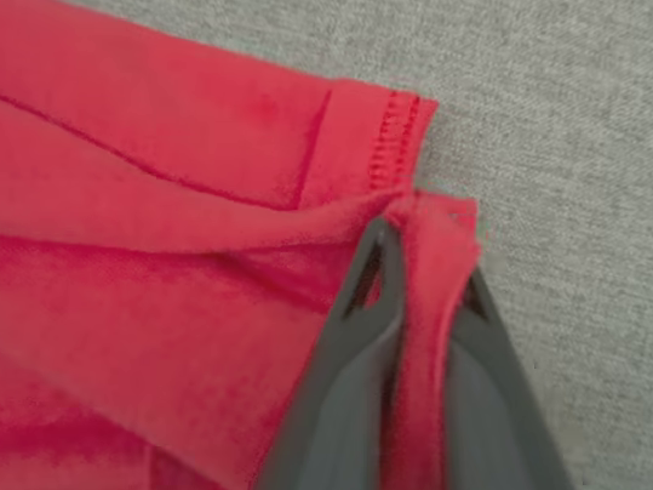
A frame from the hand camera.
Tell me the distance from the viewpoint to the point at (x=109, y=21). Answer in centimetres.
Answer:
13.0 centimetres.
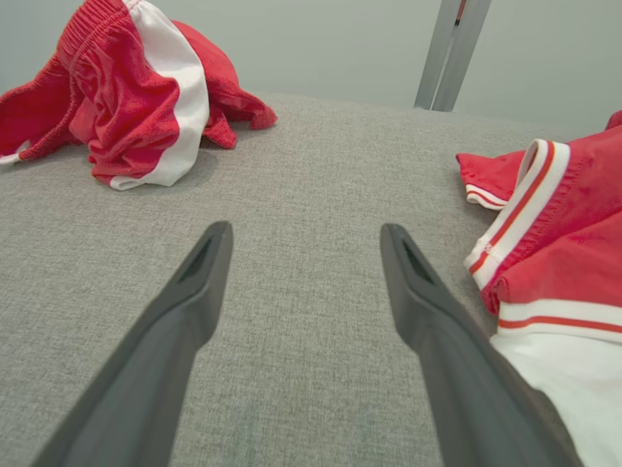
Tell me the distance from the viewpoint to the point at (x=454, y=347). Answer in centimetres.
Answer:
7.1 centimetres.
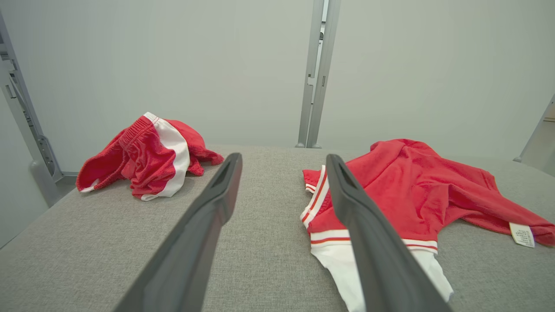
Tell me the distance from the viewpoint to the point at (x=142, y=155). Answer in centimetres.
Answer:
28.0 centimetres.
